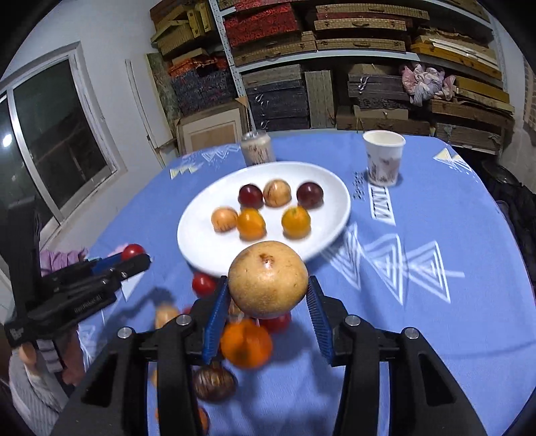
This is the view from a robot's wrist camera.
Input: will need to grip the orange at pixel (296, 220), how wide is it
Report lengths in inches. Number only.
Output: 1.4
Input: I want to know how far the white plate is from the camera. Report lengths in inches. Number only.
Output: 10.9
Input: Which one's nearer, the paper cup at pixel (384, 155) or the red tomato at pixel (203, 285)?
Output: red tomato
